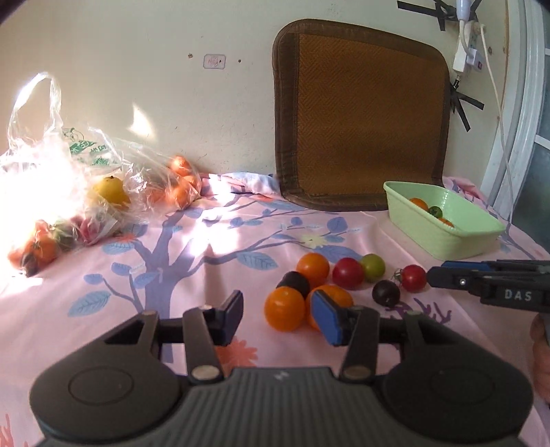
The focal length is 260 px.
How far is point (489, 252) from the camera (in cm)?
30.7
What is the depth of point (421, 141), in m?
0.436
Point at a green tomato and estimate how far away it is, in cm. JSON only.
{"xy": [373, 264], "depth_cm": 22.9}
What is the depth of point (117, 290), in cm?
18.8
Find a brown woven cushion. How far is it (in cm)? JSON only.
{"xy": [363, 103], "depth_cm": 38.0}
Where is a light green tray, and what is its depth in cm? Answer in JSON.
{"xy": [463, 239], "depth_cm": 24.4}
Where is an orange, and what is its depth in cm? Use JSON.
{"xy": [285, 304], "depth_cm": 16.8}
